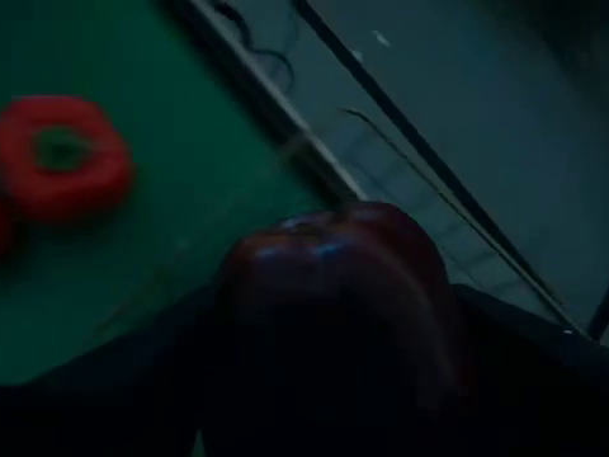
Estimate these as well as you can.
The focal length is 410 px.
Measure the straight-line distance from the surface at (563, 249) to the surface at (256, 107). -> About 1780 mm
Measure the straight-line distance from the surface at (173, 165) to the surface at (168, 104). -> About 59 mm
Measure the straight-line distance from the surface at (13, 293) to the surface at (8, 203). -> About 68 mm
